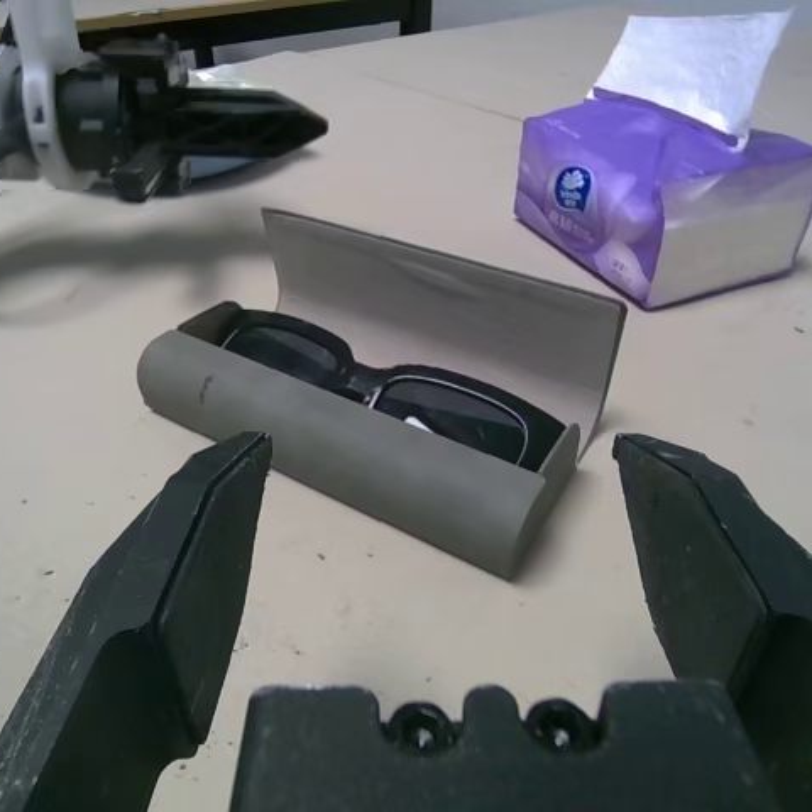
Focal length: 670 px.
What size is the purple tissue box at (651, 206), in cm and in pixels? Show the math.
Physical size: about 14.6 cm
Edges: (519, 176), (801, 241)
Size in the image = sqrt((801 - 519)^2 + (241 - 176)^2) = 289 px
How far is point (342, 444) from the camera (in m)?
0.212
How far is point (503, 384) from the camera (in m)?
0.263
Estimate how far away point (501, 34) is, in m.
0.928
